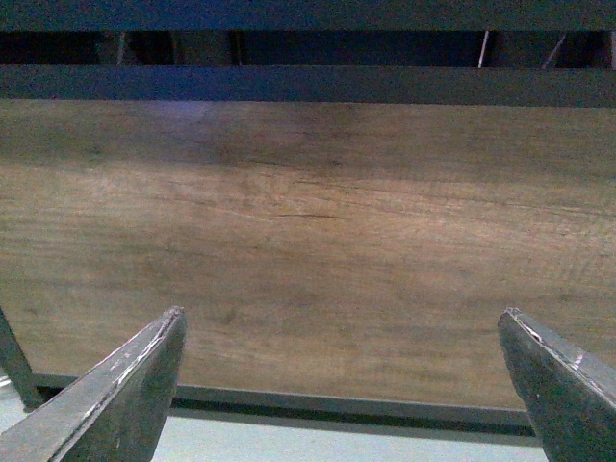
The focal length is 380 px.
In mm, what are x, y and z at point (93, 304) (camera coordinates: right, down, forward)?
(-276, 89, 491)

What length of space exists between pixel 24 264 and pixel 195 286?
213 mm

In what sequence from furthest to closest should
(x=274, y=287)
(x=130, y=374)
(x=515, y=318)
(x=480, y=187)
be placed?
1. (x=274, y=287)
2. (x=480, y=187)
3. (x=515, y=318)
4. (x=130, y=374)

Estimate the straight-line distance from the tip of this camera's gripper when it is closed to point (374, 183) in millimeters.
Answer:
292

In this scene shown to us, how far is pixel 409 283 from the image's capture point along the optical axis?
433 millimetres

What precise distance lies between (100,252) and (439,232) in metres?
0.384

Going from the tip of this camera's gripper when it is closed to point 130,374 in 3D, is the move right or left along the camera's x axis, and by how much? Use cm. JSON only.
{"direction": "left", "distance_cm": 4.2}

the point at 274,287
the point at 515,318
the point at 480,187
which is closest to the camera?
the point at 515,318

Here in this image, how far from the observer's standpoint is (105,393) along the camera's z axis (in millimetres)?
69

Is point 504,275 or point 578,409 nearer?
point 578,409

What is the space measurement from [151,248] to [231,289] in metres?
0.103

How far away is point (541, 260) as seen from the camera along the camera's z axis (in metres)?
0.403

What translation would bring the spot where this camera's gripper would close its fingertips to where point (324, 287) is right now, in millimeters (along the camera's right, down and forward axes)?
(12, 37, 348)

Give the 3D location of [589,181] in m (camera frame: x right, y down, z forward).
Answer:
(0.264, -0.051, 0.356)

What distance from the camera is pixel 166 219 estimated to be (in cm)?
42.0

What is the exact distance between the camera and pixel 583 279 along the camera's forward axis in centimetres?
41.0

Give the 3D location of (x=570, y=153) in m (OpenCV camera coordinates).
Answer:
(0.239, -0.075, 0.346)

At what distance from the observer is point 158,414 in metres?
0.086

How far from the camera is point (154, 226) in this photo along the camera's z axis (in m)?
0.425

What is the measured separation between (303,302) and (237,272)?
8.7 cm

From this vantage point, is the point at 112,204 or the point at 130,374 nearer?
the point at 130,374

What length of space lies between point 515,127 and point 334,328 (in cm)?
29.9

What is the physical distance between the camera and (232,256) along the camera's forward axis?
43.8 cm

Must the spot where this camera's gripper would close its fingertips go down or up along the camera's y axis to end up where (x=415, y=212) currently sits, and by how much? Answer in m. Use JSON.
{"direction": "up", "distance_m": 0.047}

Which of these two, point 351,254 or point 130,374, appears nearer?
point 130,374

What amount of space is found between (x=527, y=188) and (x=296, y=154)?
0.224m

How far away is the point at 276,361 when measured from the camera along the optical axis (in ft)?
1.736
